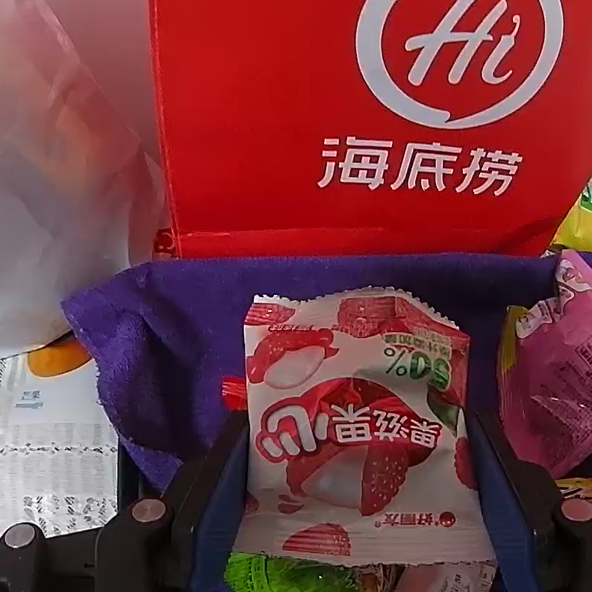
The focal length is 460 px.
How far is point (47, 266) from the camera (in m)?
0.16
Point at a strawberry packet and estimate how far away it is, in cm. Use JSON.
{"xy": [354, 380], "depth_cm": 10.9}
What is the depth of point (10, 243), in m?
0.14
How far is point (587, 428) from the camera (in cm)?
19.5
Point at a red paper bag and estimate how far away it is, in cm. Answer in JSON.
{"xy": [416, 3], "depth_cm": 13.3}
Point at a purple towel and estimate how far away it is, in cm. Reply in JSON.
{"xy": [160, 329], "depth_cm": 19.3}
